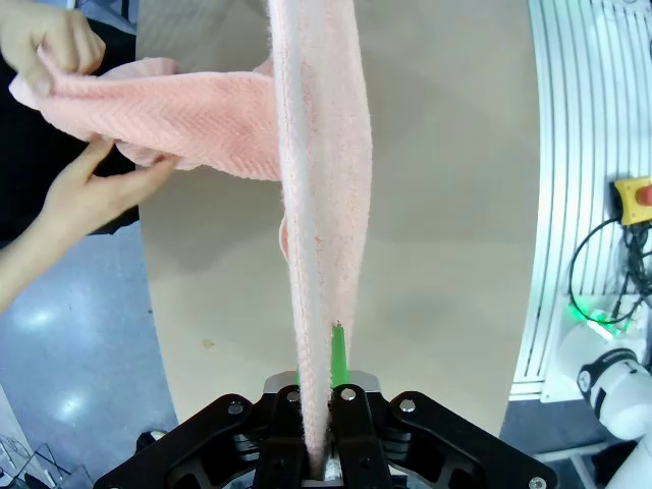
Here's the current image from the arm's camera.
From where this photo was taken, how far away is the point at [601, 43]?
=> 474 mm
From where this photo was taken, how far away is the point at [420, 83]?
=> 436 mm
From where this photo was taken, how far away is the point at [211, 122]?
=> 360 mm
From where this photo was taken, how far away is the point at [568, 471]?
=> 1395 mm
From where this photo was taken, how far away is the point at [43, 44]?
=> 234 mm
From where this photo was taken, how far away is the point at [450, 274]?
=> 488 mm
Distance of the point at [586, 296] from the lens?
=> 588 mm
Tell me how far it is between the point at [450, 274] and the point at [420, 83].
=> 261 mm
